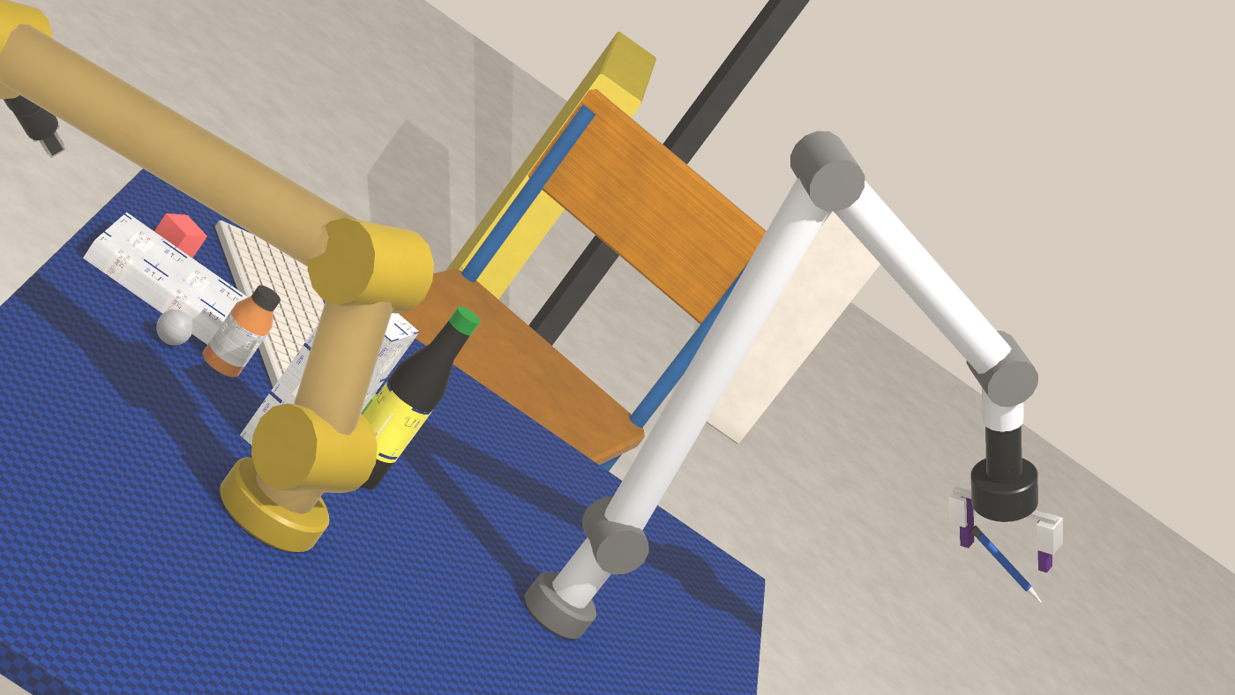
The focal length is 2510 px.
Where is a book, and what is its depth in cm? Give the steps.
Location: (163, 275)
Opposite edges: (102, 233), (224, 319)
Apparent span = sqrt((224 - 102)**2 + (319 - 233)**2) = 149 px
Physical span ~ 16.8 cm
Depth = focal length * physical span / apparent span = 2510 * 16.8 / 149 = 283.0 cm
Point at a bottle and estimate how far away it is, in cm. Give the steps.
Location: (242, 332)
Opposite edges: (216, 370), (271, 290)
Apparent span = sqrt((271 - 216)**2 + (370 - 290)**2) = 97 px
Physical span ~ 11.1 cm
Depth = focal length * physical span / apparent span = 2510 * 11.1 / 97 = 287.2 cm
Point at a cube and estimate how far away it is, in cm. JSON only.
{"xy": [181, 233], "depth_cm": 296.3}
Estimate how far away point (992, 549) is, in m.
2.96
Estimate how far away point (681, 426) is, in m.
2.71
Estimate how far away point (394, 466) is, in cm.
289.5
